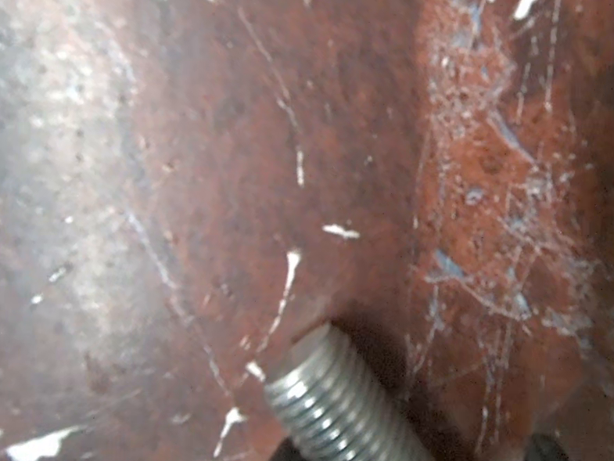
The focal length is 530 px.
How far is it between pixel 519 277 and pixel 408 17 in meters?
0.046

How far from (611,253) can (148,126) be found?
80 millimetres

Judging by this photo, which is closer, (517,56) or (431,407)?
(517,56)

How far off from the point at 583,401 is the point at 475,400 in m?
0.021

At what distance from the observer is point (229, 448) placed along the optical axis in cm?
10.6

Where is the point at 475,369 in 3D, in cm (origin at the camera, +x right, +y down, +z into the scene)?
(3.1, 2.3, 9.6)

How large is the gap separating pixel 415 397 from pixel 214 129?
5.7 cm

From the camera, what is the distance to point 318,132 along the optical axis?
0.278 feet

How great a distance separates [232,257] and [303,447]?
0.030 metres

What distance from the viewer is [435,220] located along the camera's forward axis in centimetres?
8.8

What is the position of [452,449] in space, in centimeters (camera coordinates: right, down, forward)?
(2.8, 3.8, 10.2)

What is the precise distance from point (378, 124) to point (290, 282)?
2.9 centimetres

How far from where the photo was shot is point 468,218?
87mm

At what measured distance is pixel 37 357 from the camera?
0.337ft

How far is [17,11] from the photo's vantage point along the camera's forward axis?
0.275 ft

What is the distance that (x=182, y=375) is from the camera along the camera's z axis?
0.333 feet

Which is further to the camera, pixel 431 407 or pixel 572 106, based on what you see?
pixel 431 407

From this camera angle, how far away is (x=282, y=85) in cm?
8.3

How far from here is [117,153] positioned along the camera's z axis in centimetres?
8.9

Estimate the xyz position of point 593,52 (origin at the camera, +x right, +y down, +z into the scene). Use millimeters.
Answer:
(46, -27, 75)

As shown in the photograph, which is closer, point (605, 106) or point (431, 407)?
point (605, 106)
